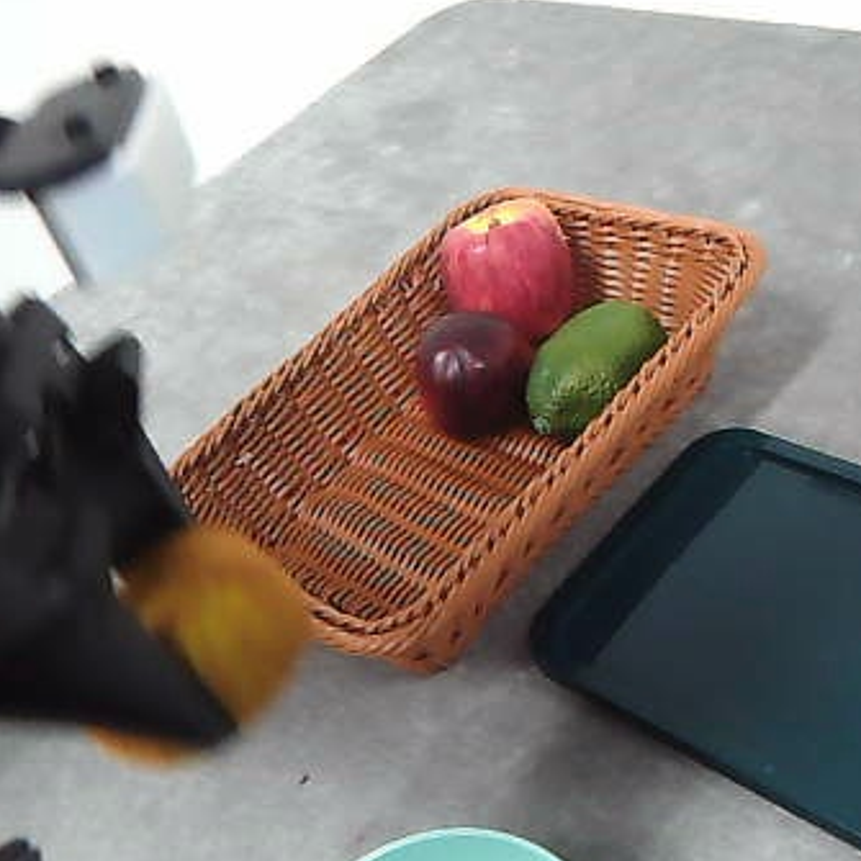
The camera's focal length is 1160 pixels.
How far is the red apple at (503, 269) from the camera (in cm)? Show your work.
Real span ≈ 6.7 cm
Edges: (443, 269), (571, 269)
Apparent span = 571 - 443 = 128 px
Distance from the camera = focal length * real span / apparent span = 1160 * 6.7 / 128 = 60.7 cm
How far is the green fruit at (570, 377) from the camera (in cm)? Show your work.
Real span ≈ 7.4 cm
Edges: (533, 418), (639, 306)
Apparent span = sqrt((639 - 533)^2 + (418 - 306)^2) = 154 px
Distance from the camera = focal length * real span / apparent span = 1160 * 7.4 / 154 = 55.7 cm
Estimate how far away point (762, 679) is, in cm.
46.9
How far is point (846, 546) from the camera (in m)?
0.50
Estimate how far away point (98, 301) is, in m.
0.83
